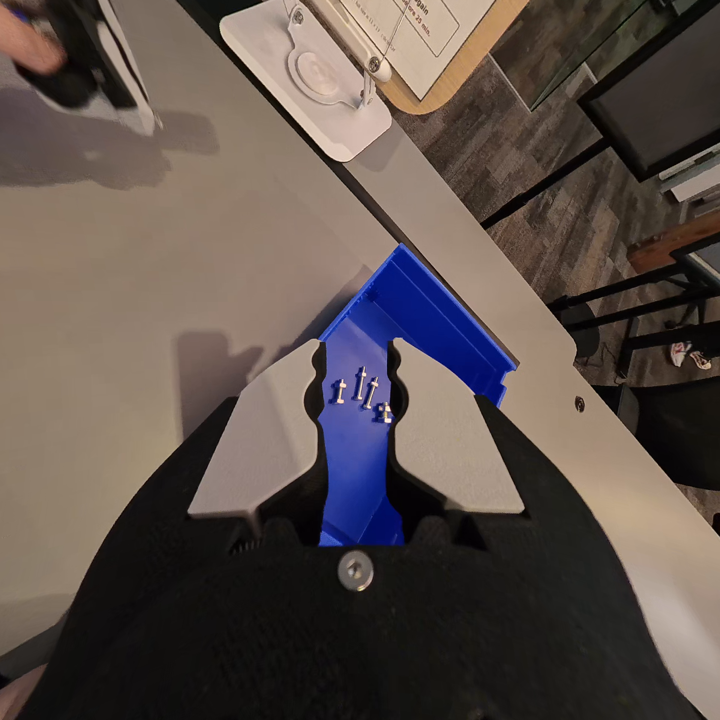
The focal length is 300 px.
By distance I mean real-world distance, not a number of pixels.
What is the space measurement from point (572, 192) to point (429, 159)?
1322 mm

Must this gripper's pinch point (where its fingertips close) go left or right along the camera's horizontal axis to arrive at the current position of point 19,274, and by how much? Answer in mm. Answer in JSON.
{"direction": "left", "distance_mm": 300}

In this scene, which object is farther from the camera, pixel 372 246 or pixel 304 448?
pixel 372 246

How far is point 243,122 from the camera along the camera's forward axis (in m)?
0.385

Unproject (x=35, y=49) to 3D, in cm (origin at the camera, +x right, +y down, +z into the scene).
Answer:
(-18.0, -17.2, 16.8)

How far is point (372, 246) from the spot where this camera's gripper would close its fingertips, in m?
0.338

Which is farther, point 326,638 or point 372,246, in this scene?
point 372,246

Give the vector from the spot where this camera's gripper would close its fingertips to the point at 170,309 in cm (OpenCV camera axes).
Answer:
(-19.7, -4.6, 17.0)

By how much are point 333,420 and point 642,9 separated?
624.5 cm

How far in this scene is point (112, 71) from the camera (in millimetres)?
183

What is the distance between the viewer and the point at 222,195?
0.359 meters

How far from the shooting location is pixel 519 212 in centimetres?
185.3

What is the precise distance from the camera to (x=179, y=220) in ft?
1.092

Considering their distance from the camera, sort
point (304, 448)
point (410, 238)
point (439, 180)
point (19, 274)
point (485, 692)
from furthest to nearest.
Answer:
1. point (439, 180)
2. point (410, 238)
3. point (19, 274)
4. point (304, 448)
5. point (485, 692)

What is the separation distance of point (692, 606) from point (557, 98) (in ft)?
10.463

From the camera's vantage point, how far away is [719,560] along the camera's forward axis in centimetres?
80.1

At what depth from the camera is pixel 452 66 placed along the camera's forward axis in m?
0.303

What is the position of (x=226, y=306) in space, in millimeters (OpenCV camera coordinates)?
(-151, -60, 340)

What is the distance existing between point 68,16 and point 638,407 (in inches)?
49.13

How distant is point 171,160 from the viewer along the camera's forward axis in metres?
0.339

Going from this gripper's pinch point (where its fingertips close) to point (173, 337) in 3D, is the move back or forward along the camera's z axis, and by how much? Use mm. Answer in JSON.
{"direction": "forward", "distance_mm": 167}

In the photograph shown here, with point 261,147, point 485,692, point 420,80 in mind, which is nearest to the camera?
point 485,692

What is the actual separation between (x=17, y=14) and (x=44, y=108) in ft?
0.605

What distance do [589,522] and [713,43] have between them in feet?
2.817

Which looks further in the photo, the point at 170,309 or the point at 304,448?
the point at 170,309

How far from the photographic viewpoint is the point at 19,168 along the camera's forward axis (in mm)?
280

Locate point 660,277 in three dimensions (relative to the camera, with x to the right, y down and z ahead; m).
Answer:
(0.682, -0.187, 0.685)
